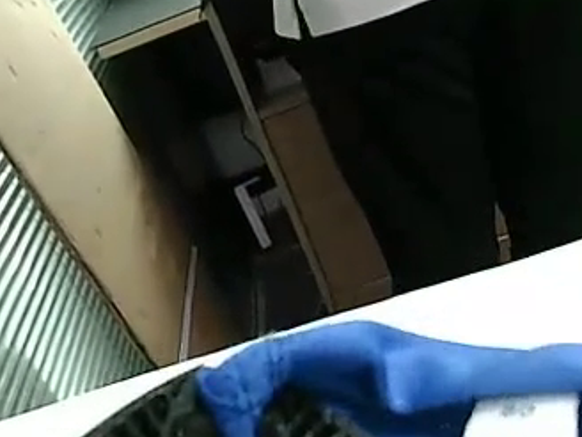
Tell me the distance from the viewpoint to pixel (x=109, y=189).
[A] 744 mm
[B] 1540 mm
[B] 1540 mm
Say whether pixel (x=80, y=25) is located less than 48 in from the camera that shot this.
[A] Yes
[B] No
[B] No
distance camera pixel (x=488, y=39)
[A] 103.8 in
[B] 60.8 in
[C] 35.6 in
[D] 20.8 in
[C] 35.6 in
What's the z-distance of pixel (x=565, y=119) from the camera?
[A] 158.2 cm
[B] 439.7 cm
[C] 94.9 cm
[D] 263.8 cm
[C] 94.9 cm
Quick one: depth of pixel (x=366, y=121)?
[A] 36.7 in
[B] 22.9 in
[A] 36.7 in
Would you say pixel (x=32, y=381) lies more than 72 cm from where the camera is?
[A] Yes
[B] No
[A] Yes
